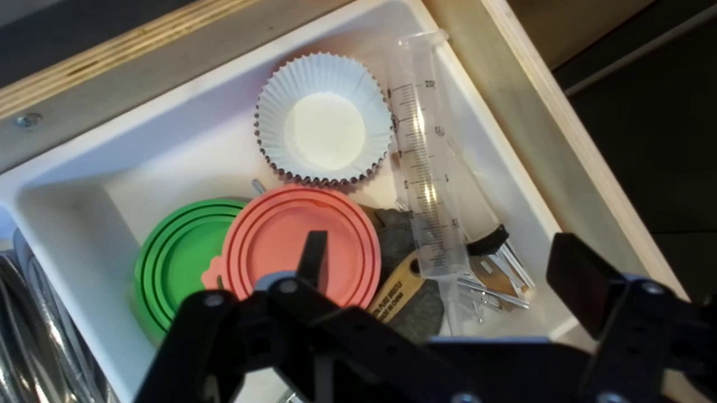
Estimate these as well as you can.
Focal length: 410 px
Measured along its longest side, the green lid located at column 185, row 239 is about 3 inches.
